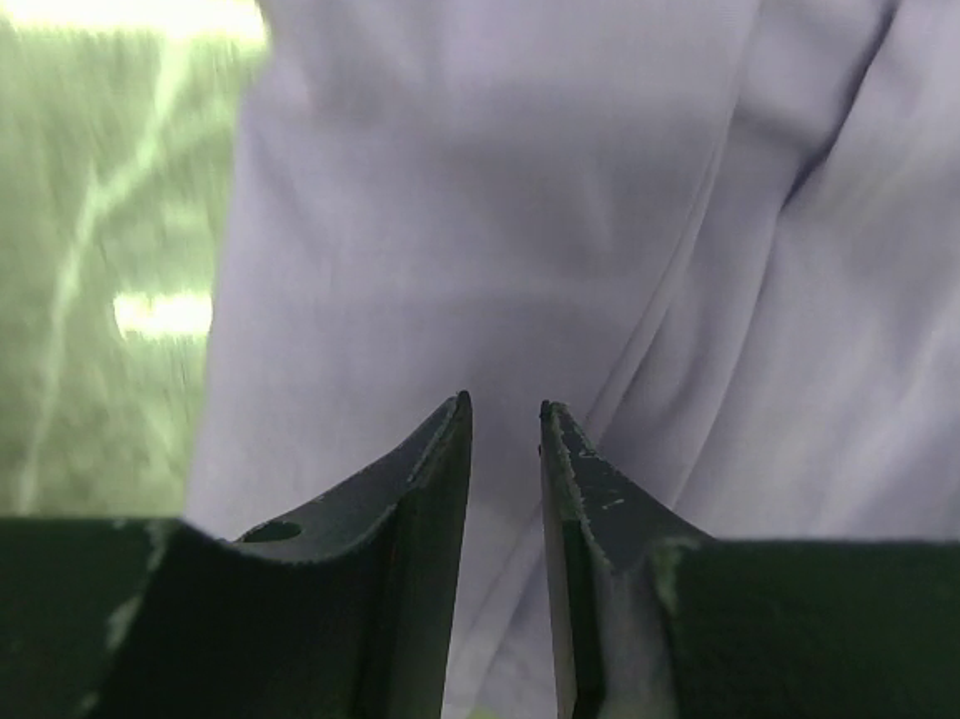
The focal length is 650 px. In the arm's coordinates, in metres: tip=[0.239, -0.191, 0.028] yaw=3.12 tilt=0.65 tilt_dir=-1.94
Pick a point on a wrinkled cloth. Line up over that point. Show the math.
Wrinkled cloth: at (719, 190)
Where the gripper would land: (493, 393)
Error right in the image ≈ 0.057 m
Error up in the image ≈ 0.048 m
Image right, in the arm's axes = (cos(yaw), sin(yaw)) = (cos(3.12), sin(3.12)) = (-1.000, 0.022)
Image up, in the arm's axes = (-sin(yaw), cos(yaw)) = (-0.022, -1.000)
Move = error right × image right + error up × image up = 0.057 × (-1.000, 0.022) + 0.048 × (-0.022, -1.000) = (-0.058, -0.047) m
Target = tip + move = (0.239, -0.191) + (-0.058, -0.047) = (0.181, -0.238) m
Length of the move = √((-0.058)² + (-0.047)²) = 0.075 m
Lined up to begin with (within 0.02 m)? 0.075 ≥ 0.02, so no
